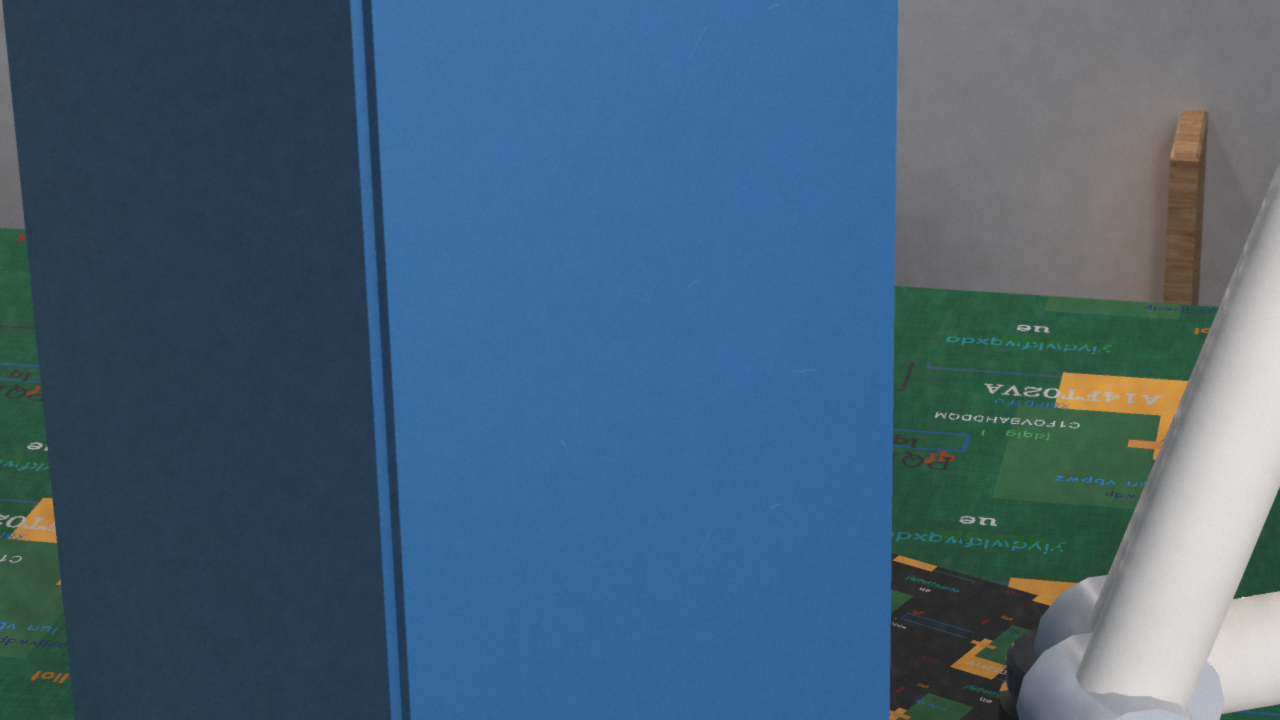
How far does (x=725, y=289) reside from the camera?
3.335ft

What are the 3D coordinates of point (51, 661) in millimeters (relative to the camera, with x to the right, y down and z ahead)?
(-276, 142, 1552)

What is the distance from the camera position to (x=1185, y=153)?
3.79 m

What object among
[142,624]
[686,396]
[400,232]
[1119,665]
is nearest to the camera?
[400,232]

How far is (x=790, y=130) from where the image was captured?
1006 millimetres

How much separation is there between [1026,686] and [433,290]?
36.4 centimetres

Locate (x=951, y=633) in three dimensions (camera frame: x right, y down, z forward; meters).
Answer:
(0.143, 0.125, 1.515)

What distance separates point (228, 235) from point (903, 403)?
75.7cm

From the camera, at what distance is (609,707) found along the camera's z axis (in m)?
1.05

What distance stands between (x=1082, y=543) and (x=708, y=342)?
660 millimetres

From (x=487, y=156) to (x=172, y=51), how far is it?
0.20 m

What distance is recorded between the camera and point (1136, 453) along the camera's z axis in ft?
5.70

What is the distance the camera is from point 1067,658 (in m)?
1.23

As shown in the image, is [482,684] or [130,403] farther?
[130,403]

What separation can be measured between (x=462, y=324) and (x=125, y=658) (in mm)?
435

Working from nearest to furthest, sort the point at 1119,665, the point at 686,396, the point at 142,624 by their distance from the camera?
the point at 686,396, the point at 1119,665, the point at 142,624

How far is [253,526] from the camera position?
114.0cm

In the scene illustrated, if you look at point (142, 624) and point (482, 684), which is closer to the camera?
point (482, 684)

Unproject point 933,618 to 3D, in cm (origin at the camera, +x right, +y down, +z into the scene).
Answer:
(13.6, 12.0, 152.9)

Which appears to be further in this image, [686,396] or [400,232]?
[686,396]

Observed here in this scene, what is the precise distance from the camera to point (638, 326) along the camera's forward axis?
39.68 inches

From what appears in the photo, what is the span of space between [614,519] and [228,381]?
17.5cm

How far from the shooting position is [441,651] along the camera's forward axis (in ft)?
3.35
